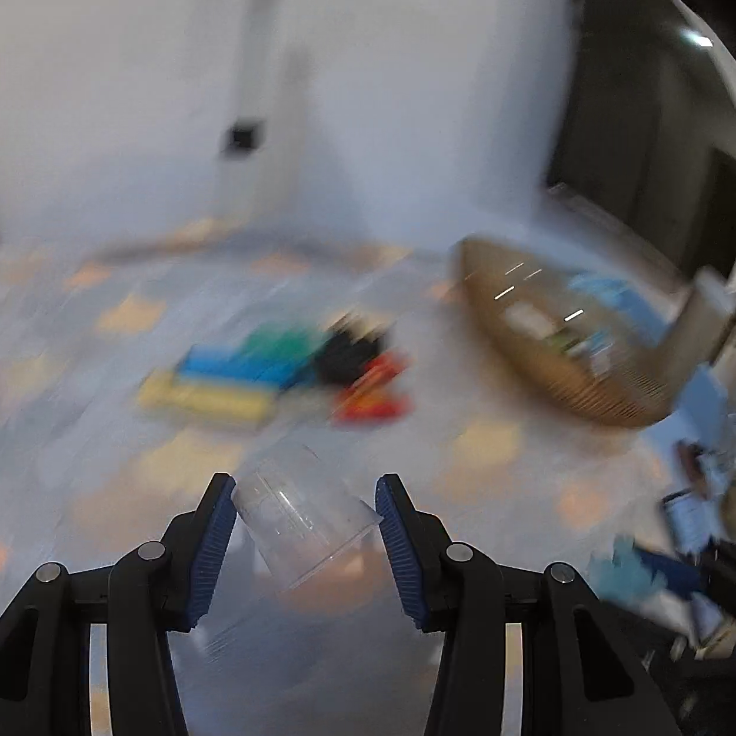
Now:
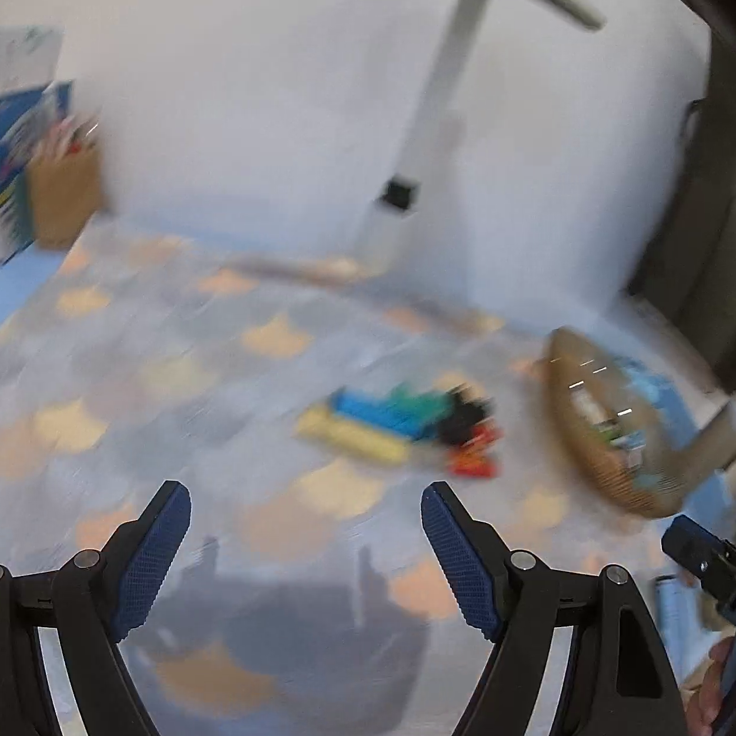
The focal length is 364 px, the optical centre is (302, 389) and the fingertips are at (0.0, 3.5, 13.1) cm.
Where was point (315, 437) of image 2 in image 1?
[159, 408]
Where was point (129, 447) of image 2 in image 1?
out of view
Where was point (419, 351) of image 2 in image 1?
[295, 294]
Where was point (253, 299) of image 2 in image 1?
[110, 285]
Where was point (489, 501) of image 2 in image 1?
[402, 447]
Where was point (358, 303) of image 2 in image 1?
[220, 261]
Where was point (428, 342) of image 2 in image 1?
[307, 283]
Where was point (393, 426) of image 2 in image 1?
[255, 378]
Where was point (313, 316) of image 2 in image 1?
[169, 285]
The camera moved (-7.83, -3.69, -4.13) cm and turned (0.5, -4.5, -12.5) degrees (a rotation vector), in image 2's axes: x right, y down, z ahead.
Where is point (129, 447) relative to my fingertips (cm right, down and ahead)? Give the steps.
Match in image 1: out of view, so can't triangulate
Depth by eye ≈ 21.2 cm
Right of the camera ≈ -11.1 cm
Down from the camera ≈ 3.7 cm
From the fingertips = (right, down, depth) − fingertips = (-11.1, 3.7, 21.2) − (0.0, 3.5, 13.1) = (-11.1, 0.2, 8.1) cm
Between the fingers? no
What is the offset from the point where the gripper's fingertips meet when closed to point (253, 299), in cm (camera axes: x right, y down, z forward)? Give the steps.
Match in image 1: (110, 285)
Lens distortion: too large to triangulate
Depth by eye ≈ 33.2 cm
Right of the camera ≈ -4.6 cm
Down from the camera ≈ -8.5 cm
From the fingertips = (right, down, depth) − fingertips = (-4.6, -8.5, 33.2) − (0.0, 3.5, 13.1) = (-4.6, -12.0, 20.1) cm
Between the fingers? no
